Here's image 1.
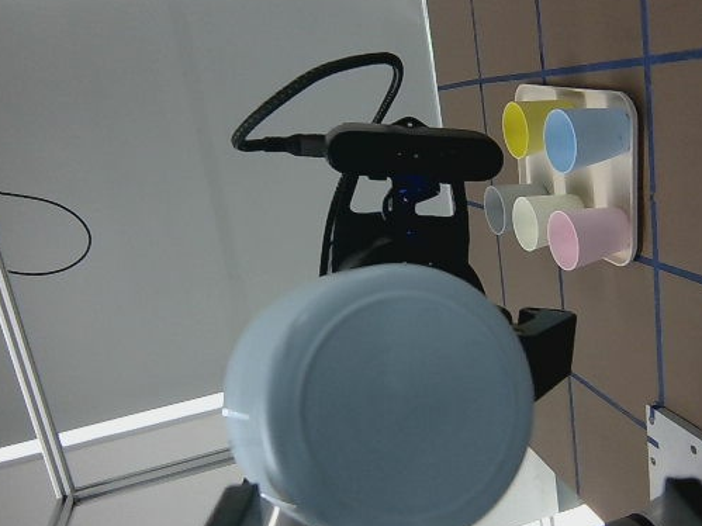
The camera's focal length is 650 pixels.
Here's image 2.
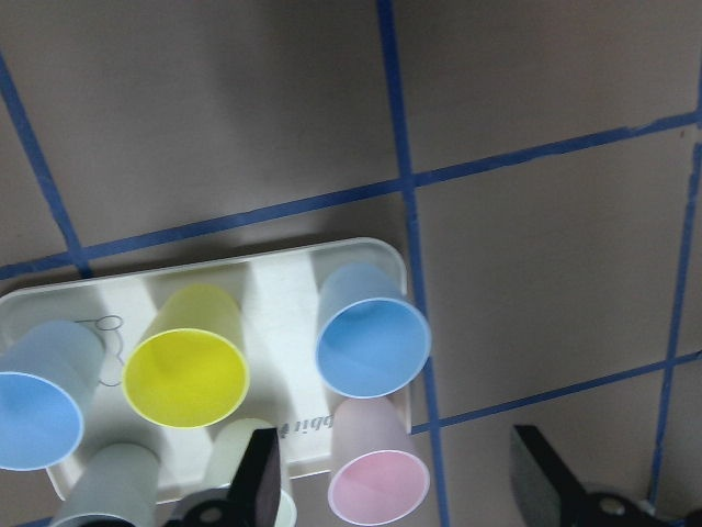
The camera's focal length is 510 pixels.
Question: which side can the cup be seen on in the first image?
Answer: right

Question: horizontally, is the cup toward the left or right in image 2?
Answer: left

